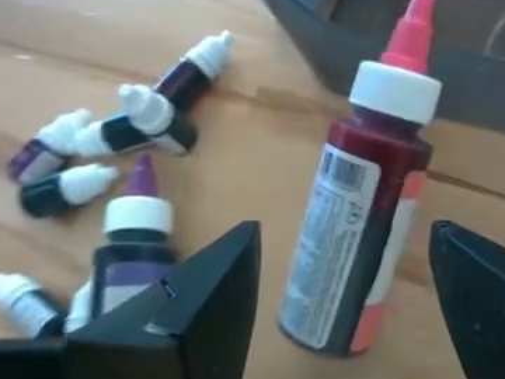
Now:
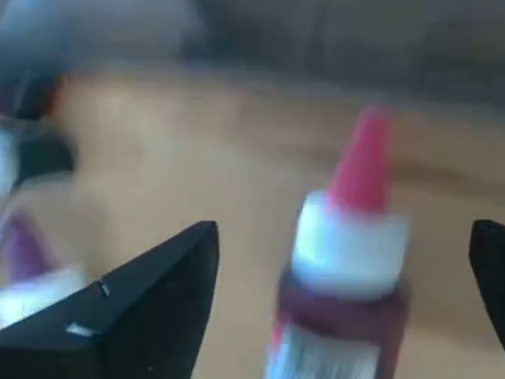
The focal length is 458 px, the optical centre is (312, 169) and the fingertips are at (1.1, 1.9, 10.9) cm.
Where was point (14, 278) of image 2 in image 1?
[128, 194]
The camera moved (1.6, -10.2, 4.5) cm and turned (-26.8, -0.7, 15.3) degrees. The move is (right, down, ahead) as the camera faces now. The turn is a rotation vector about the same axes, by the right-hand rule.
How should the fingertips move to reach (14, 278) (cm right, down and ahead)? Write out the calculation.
In image 1: (128, 194)
Lens distortion: small
Without the rotation = (128, 194) rotated by (26.8, 0.7, -15.3) degrees = (107, 24)
Parallax in y = 24 - 278 = -254 px
Pixels from centre = 24 - 169 = -145 px
Depth = (focal length * move down - pixels from centre * move ahead) / parallax = (458 * (-10.2) - (-145) * 4.5) / (-254) = (-4671.6 - (-652.5)) / (-254) = -4019.1 / (-254) = 15.8 cm
Right of the camera = (x - centre x) * depth / focal length = (14 - 312) * 15.8 / 458 = -10.3 cm
Down from the camera = (y - centre y) * depth / focal length = (278 - 169) * 15.8 / 458 = 3.8 cm
Offset = (right, down, depth) - fingertips = (-10.3, 3.8, 15.8) - (1.1, 1.9, 10.9) = (-11.4, 1.9, 4.9) cm
Between the fingers? no
